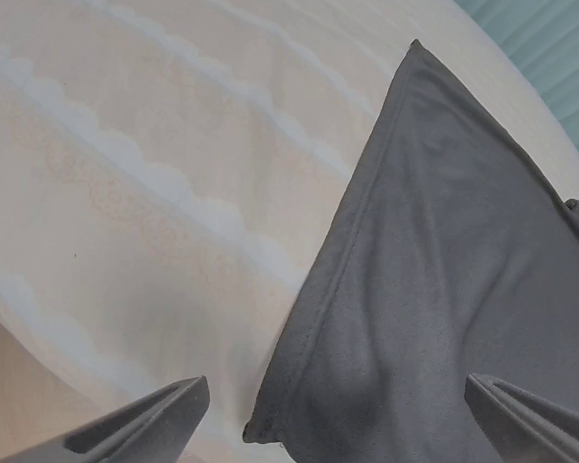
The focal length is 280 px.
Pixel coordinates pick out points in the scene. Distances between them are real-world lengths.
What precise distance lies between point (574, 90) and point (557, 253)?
5.185ft

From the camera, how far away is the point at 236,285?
121 millimetres

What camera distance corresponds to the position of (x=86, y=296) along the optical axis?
9.9cm

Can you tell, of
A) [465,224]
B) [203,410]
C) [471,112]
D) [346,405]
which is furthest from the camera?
[471,112]

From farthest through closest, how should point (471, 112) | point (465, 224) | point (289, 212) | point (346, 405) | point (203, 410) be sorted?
point (471, 112), point (465, 224), point (289, 212), point (346, 405), point (203, 410)

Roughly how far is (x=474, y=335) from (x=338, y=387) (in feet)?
0.362

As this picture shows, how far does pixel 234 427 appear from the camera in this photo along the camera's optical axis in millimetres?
101

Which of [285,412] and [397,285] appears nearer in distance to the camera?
[285,412]

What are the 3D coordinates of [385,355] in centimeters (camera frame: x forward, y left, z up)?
(13.0, -4.7, -6.4)

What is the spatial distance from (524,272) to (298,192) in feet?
0.770

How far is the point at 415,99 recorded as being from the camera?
0.787 feet

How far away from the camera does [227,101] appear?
0.154 metres

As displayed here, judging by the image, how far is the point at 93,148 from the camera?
0.117 metres

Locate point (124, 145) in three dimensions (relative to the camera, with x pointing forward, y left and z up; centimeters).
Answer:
(12.3, 7.8, 4.0)

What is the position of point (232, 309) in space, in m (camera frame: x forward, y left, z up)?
(0.117, 0.025, -0.033)

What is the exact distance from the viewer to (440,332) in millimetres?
147

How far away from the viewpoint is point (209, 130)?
0.143 m

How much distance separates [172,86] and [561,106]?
6.343 ft

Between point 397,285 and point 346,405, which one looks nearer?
point 346,405

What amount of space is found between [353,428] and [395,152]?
179 millimetres

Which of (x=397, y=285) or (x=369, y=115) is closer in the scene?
(x=397, y=285)

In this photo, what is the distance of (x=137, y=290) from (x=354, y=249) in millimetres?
106

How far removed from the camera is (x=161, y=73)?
0.144 metres
